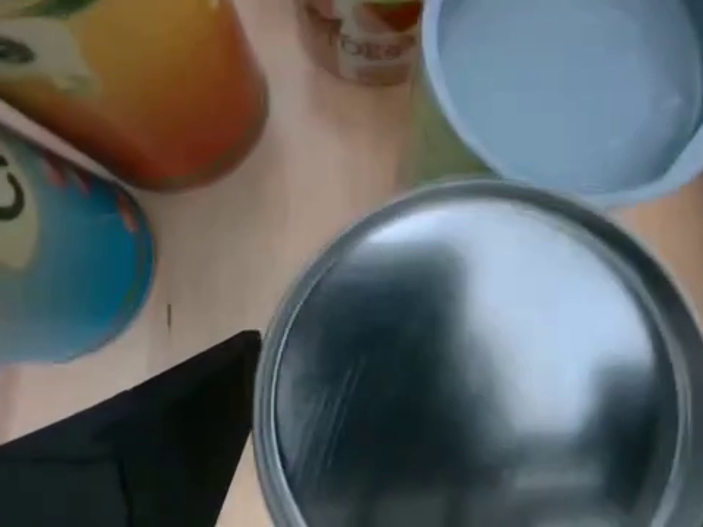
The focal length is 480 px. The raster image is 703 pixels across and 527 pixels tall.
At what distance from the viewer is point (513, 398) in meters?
0.072

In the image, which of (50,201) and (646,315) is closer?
(646,315)

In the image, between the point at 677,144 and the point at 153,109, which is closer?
the point at 677,144

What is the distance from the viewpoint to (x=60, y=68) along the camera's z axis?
0.311 feet

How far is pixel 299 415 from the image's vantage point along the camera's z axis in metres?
0.072

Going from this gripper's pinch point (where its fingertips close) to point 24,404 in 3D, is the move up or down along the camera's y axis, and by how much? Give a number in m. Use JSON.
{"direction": "down", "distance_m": 0.027}

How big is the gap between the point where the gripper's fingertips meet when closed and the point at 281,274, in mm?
75

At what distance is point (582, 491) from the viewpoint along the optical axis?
6.9 centimetres

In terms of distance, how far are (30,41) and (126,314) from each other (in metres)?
0.095

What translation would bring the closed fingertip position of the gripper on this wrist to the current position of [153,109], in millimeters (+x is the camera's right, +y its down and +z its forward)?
(-68, -57, 13)

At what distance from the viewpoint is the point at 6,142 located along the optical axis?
4.23 inches

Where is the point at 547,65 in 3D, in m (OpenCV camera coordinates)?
(0.040, -0.041, 0.095)

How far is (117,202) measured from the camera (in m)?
0.150

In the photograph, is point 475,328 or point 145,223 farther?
point 145,223

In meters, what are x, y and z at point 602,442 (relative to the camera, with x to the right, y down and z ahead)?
(0.039, 0.028, 0.070)

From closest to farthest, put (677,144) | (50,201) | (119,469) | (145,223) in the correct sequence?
1. (119,469)
2. (677,144)
3. (50,201)
4. (145,223)

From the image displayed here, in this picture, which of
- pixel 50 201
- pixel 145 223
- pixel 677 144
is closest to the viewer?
pixel 677 144

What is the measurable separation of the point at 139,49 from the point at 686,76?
0.371ft

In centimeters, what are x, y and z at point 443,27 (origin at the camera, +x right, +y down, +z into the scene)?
(1.8, -4.7, 9.3)

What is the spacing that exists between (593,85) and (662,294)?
0.047 meters

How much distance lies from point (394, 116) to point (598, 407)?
13.1 cm

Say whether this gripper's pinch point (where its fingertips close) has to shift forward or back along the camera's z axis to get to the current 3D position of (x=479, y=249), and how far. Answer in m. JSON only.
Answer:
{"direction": "back", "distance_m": 0.031}

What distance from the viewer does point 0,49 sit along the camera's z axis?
86mm

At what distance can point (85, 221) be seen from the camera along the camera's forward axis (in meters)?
0.130

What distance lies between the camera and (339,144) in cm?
17.3

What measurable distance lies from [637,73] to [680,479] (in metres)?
0.078

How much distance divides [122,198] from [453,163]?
11.0cm
